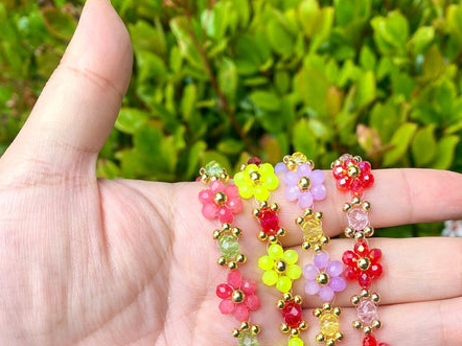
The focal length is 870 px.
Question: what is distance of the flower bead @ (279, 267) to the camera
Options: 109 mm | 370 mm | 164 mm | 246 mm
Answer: 246 mm

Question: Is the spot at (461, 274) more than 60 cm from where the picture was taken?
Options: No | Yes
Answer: No

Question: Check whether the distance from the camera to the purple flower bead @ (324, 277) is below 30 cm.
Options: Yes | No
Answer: Yes

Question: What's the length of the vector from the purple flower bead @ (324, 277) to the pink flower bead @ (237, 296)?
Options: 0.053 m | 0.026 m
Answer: 0.026 m

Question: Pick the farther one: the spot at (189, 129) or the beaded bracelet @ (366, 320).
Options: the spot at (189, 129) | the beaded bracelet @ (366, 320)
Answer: the spot at (189, 129)

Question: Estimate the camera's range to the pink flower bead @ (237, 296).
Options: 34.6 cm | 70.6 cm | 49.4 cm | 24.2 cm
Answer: 24.2 cm

